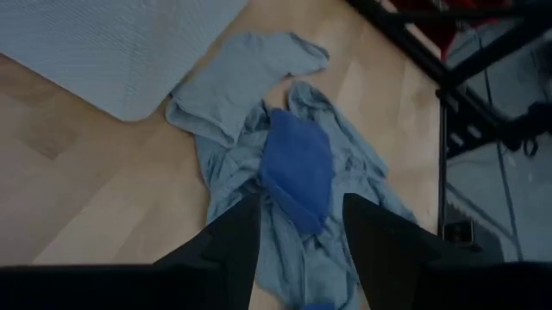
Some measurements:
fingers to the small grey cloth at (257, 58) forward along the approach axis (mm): 321
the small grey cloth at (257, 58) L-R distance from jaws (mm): 40 left
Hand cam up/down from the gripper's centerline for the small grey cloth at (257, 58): up
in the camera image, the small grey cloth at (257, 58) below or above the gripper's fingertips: above
